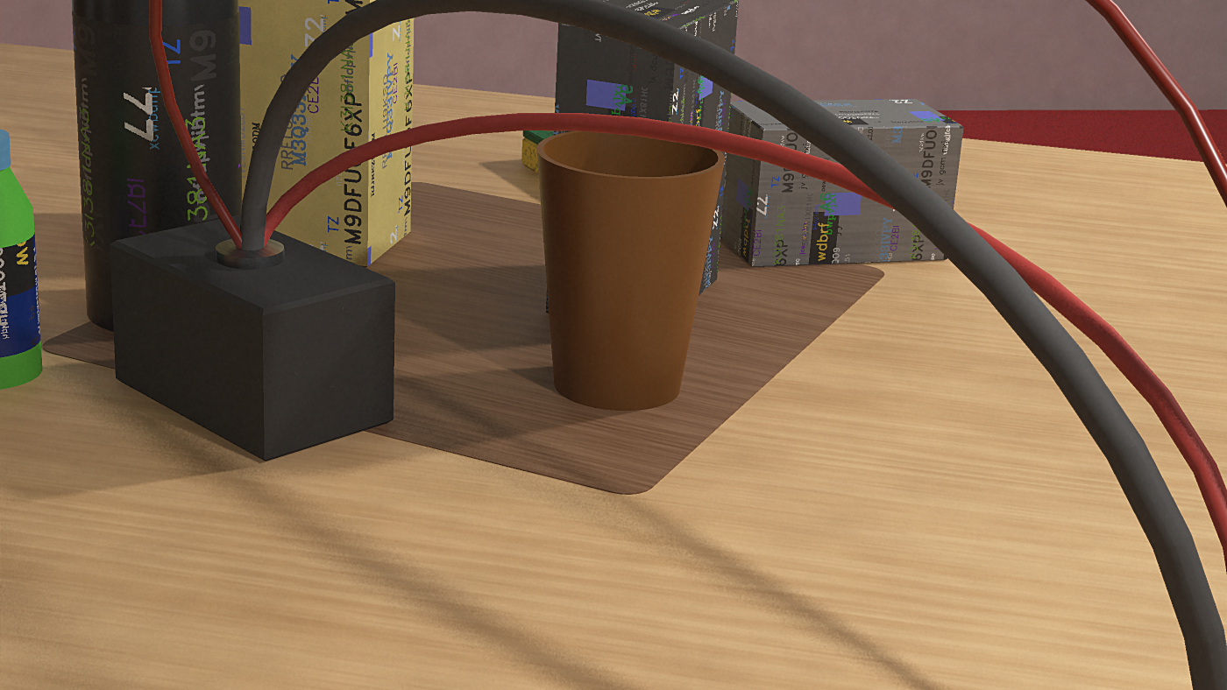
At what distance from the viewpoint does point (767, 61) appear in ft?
14.052

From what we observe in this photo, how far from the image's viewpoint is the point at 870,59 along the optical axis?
14.231 ft

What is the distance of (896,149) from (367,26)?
0.409 meters

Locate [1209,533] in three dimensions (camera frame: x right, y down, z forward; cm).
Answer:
(24.1, 7.6, 76.0)

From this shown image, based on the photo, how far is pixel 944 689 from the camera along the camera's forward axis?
2.083ft

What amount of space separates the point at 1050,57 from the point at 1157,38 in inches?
10.80

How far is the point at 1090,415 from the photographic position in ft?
1.607

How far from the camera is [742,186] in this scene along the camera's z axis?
1.054 meters

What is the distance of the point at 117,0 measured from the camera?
84.2cm

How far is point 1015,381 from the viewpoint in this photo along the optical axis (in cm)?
90.7

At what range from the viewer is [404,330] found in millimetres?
925

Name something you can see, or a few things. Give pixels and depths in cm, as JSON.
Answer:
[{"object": "cup", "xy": [623, 262], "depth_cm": 81.1}]

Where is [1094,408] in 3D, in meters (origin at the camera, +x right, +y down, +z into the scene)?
(0.125, 0.017, 0.489)

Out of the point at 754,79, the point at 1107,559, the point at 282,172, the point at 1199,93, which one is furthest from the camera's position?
the point at 1199,93

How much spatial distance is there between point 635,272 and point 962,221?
31.4 cm

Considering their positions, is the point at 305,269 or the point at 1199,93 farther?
the point at 1199,93

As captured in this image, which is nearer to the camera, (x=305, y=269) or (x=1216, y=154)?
(x=1216, y=154)

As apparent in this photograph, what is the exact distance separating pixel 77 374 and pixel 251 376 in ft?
0.428
